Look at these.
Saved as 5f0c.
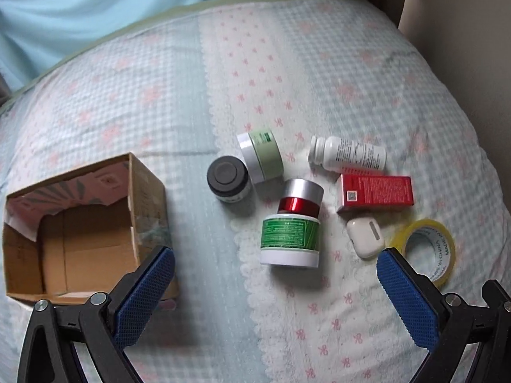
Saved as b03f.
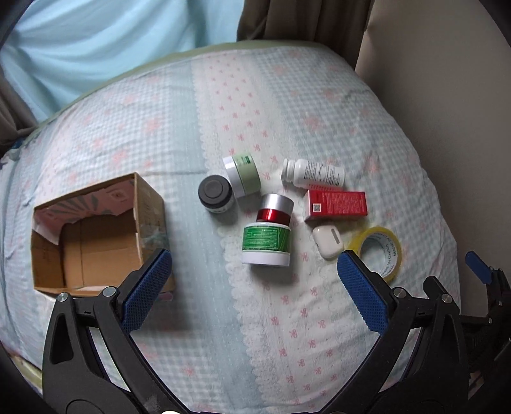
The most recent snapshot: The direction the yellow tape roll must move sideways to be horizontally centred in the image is left.
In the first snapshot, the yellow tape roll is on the right.
